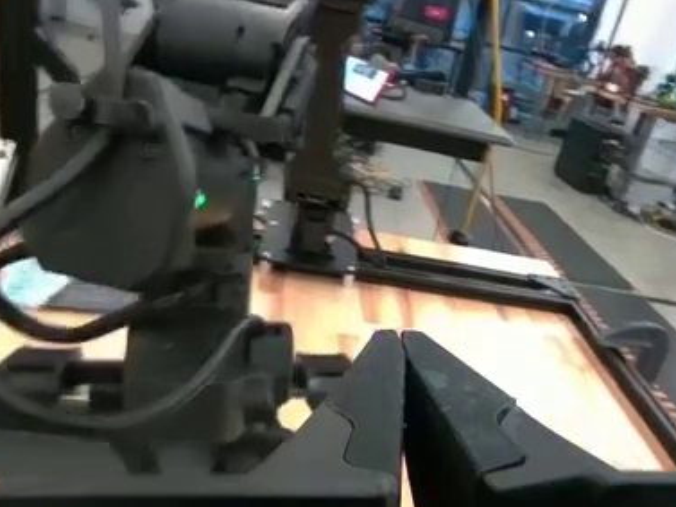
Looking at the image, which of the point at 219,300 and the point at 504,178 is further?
the point at 504,178

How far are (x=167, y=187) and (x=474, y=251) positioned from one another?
786 mm

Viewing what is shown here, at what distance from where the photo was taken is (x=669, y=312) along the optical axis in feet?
9.54

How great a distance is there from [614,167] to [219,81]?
4832 millimetres

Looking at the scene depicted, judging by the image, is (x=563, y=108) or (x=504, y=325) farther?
(x=563, y=108)

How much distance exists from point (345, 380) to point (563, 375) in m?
0.63

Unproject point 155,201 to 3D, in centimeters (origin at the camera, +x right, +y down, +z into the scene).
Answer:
(-6.4, -1.8, 20.5)

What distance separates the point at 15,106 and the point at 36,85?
0.03 metres

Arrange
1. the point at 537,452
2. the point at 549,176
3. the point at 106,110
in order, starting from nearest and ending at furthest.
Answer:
the point at 537,452
the point at 106,110
the point at 549,176

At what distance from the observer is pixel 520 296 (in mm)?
781

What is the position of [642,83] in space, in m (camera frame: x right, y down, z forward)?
(2.526, -1.410, 4.731)

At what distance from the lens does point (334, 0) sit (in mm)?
490

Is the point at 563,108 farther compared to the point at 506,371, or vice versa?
the point at 563,108

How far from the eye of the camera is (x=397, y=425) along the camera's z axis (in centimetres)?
6.9

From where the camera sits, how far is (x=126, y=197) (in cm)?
20.5

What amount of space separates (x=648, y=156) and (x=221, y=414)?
4996mm

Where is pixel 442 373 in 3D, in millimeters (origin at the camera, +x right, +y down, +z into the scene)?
(15, 18, 85)

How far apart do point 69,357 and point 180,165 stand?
0.13 meters

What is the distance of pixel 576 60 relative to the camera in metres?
5.00

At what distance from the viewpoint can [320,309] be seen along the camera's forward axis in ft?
2.21

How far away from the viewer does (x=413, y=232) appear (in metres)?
3.15

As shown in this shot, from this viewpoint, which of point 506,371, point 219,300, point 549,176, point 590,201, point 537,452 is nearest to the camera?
point 537,452

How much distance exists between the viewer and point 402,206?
349.3cm
